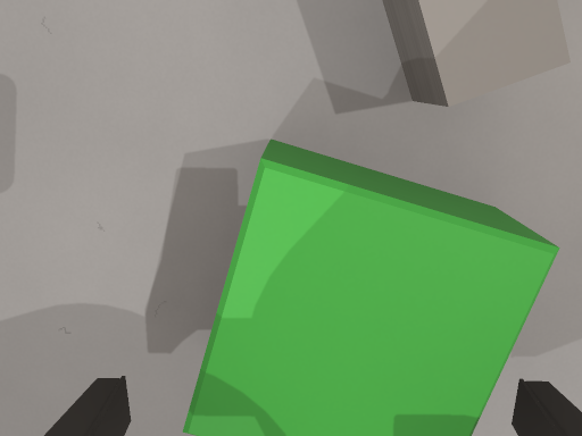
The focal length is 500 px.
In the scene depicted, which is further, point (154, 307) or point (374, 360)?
point (154, 307)

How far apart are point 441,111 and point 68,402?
11.6 centimetres

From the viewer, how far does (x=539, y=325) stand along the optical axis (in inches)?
4.73

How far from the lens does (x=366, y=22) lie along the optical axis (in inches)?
4.05

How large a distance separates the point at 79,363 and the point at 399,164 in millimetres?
93

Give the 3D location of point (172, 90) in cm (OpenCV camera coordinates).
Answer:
(-2.6, -2.8, 10.7)

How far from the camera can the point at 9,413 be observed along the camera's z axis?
0.13m

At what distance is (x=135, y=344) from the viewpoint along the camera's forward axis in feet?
0.41

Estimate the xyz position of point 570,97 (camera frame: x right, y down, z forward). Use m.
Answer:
(0.060, -0.026, 0.106)

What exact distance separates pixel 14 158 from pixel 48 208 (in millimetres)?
13

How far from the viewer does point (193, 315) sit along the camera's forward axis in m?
0.12

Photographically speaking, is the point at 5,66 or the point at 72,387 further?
the point at 72,387

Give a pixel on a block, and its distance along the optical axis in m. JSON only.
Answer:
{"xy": [363, 305], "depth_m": 0.086}

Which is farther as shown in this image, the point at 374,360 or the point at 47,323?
the point at 47,323

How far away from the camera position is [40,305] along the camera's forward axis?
4.77 inches

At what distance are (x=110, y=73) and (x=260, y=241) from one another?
0.05m

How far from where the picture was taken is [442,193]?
106 mm

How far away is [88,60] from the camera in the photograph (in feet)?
0.35
